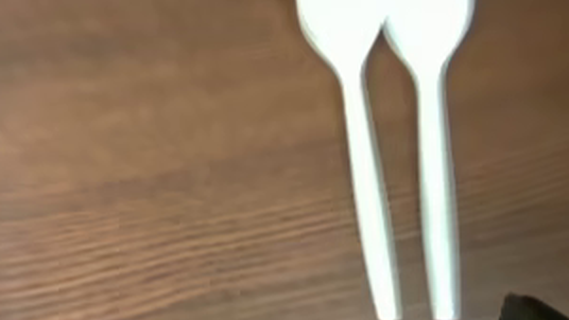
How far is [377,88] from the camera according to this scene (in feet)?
0.851

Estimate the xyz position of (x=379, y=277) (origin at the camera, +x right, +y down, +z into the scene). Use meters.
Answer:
(0.037, 0.047, 0.257)

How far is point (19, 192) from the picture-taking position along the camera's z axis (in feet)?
0.739

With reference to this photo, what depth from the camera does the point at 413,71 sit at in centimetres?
26.4

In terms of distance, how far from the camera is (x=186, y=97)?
241mm

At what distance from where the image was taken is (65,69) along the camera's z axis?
9.04 inches

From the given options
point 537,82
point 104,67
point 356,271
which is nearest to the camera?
point 104,67

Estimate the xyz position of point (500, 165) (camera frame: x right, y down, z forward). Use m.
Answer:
(0.092, 0.002, 0.272)

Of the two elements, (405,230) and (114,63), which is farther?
(405,230)

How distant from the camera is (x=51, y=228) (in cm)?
22.8

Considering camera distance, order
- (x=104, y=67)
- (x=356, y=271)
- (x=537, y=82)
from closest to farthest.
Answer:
(x=104, y=67) → (x=356, y=271) → (x=537, y=82)

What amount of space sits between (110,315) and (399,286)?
0.116 metres

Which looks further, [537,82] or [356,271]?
[537,82]

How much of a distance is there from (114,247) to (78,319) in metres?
0.029

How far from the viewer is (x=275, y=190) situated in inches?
9.79

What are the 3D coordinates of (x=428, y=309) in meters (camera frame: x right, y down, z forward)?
(0.058, 0.060, 0.263)

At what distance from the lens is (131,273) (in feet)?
0.770

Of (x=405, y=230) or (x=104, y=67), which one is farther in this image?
(x=405, y=230)

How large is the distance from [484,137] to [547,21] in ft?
0.202

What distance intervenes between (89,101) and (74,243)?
5.4cm

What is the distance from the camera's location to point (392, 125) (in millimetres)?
261

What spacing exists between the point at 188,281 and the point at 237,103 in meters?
0.072

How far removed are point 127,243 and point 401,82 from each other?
0.427 feet
